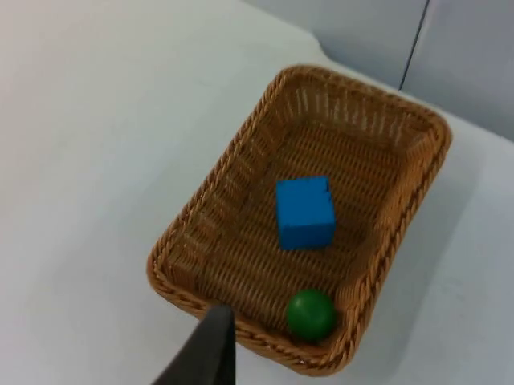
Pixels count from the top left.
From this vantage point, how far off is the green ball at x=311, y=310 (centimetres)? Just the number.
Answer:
41.2
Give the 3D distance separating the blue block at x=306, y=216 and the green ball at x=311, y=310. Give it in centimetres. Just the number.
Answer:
8.4
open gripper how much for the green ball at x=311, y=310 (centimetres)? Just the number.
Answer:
4.2
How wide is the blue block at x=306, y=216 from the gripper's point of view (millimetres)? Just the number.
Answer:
51
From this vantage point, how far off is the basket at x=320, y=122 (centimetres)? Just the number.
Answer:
56.1
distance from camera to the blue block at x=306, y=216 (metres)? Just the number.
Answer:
0.439
